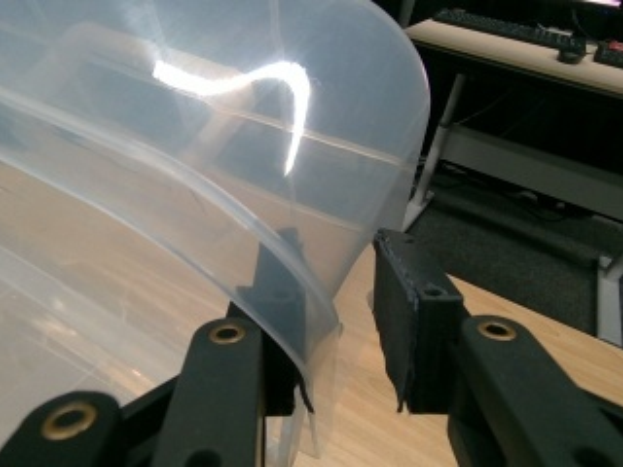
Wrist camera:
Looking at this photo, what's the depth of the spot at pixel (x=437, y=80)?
Approx. 1.86 meters
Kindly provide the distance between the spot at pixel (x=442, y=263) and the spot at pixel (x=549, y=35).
Approx. 0.78 meters
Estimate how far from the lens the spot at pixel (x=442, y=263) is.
Approx. 1.55 meters
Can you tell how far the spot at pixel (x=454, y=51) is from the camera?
Approx. 1.01 meters
